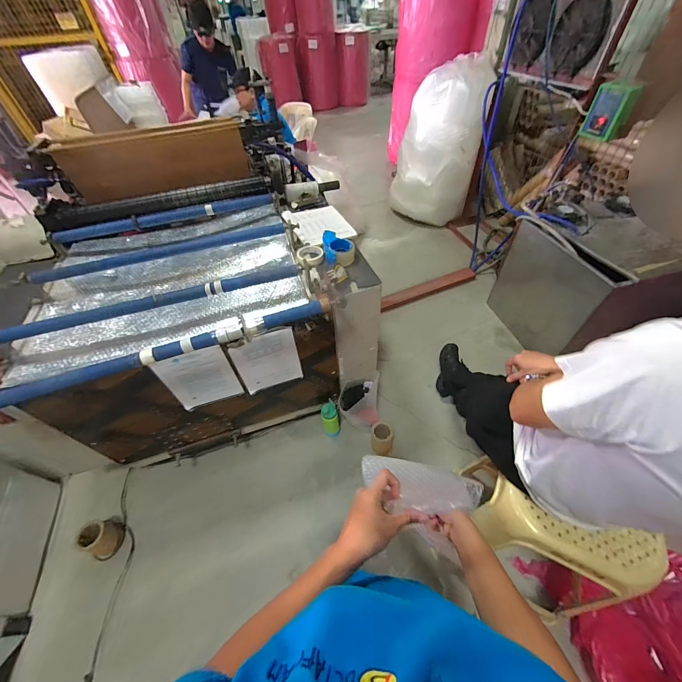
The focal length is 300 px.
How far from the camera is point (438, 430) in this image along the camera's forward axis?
4.710 feet

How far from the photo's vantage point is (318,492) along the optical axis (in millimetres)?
1298

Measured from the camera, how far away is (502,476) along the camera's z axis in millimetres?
773

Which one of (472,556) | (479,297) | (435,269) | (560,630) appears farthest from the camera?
(435,269)

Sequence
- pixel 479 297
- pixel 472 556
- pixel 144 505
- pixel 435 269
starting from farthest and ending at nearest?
pixel 435 269, pixel 479 297, pixel 144 505, pixel 472 556

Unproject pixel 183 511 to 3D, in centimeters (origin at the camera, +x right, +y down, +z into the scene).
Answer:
(-67.2, 72.8, 126.4)

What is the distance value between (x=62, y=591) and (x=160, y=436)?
2.074ft

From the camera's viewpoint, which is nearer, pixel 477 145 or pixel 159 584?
pixel 159 584

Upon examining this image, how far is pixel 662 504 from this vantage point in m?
0.41

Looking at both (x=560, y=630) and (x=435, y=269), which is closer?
(x=560, y=630)

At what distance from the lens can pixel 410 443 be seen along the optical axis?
4.774 ft

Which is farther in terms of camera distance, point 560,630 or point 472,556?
point 560,630

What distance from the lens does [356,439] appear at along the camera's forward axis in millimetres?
1434

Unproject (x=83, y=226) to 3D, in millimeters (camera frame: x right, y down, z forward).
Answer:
(-1010, -450, 1160)

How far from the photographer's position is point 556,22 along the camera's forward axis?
4.709ft

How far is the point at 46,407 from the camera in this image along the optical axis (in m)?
0.88

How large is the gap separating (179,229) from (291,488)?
1.23 metres

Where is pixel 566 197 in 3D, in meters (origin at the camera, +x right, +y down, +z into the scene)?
(1.237, -0.786, 1.625)

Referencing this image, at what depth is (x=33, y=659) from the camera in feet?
3.22

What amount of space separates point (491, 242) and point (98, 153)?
266.9cm

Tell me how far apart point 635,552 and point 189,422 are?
1.36m

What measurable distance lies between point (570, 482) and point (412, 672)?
0.51 metres

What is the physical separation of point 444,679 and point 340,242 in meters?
1.02
